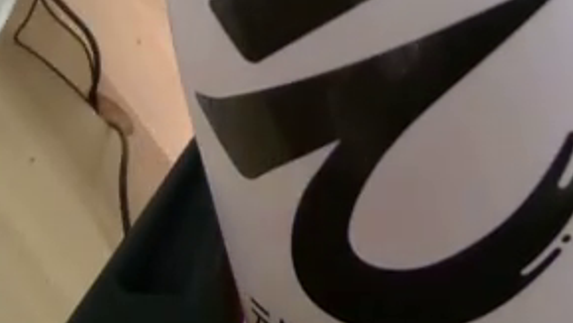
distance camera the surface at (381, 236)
6.7 cm
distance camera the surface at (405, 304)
7.1 cm
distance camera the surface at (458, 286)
6.8 cm
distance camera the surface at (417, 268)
6.8 cm
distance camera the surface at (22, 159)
41.4 cm
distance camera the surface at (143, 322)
7.8 cm
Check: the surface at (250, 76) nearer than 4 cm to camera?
No
